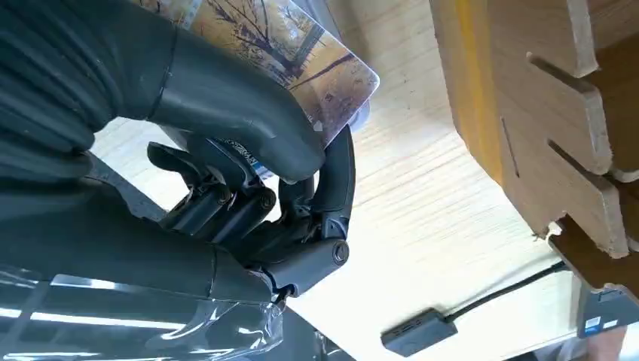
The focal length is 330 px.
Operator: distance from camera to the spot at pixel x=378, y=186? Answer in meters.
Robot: 0.218
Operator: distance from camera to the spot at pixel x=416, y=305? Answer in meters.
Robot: 0.337
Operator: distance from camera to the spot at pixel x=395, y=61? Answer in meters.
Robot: 0.163
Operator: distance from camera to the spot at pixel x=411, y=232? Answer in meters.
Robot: 0.254
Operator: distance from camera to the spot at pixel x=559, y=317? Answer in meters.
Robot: 0.414
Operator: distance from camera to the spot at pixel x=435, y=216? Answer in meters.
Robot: 0.246
